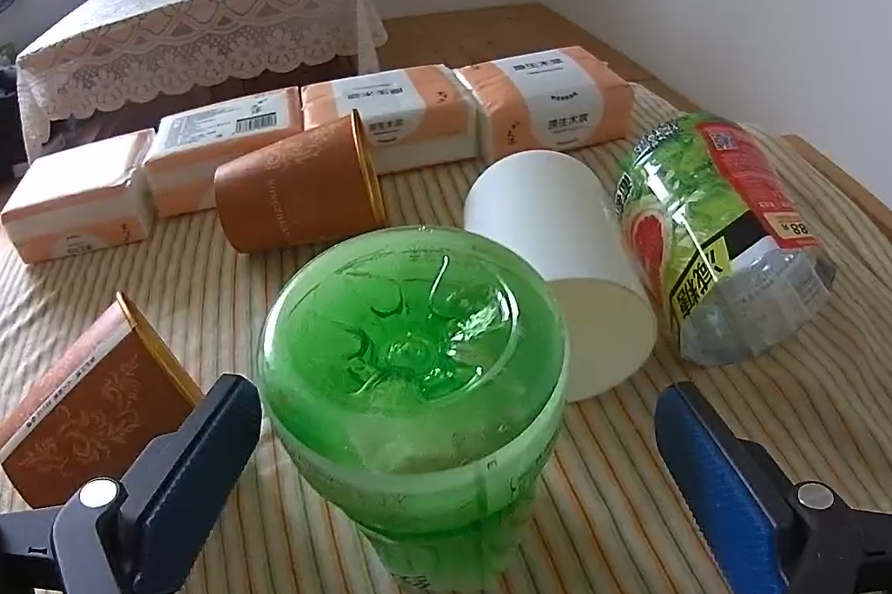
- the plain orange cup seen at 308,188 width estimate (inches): 2.3
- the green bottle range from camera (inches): 3.9
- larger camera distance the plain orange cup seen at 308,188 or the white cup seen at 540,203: plain orange cup
